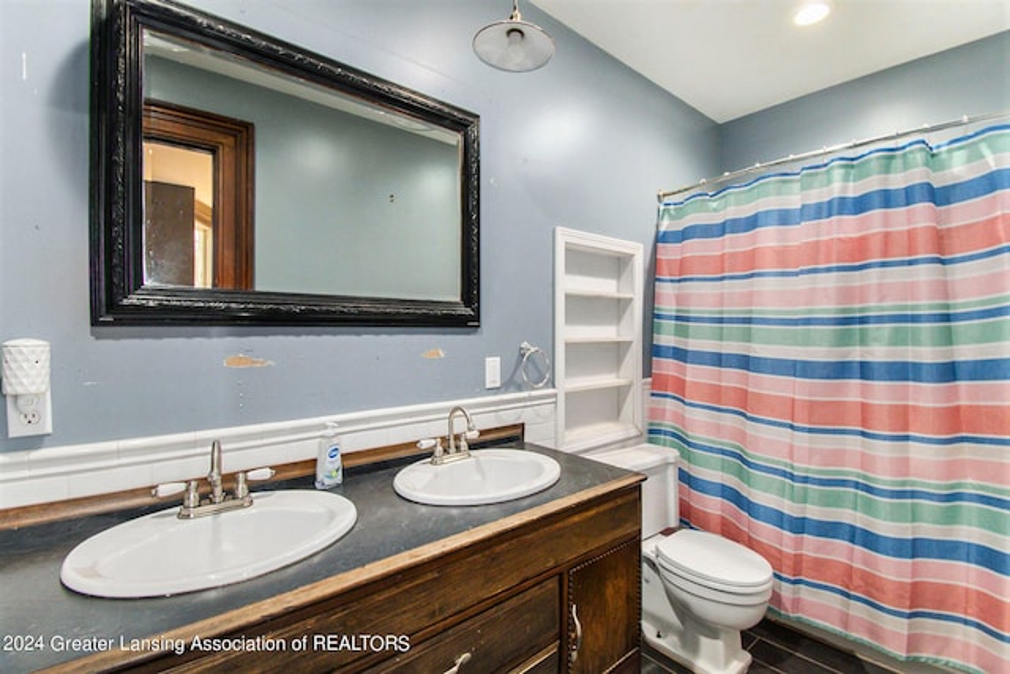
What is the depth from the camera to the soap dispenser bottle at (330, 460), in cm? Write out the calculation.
Edge pixels: (328, 422), (328, 490)
Real span parallel to the image plane ≈ 18.9 cm
Span in pixels = 490 − 422 = 68 px
Focal length ≈ 440 px
Distance = focal length × real span / span in pixels = 440 × 18.9 / 68 = 122.3 cm
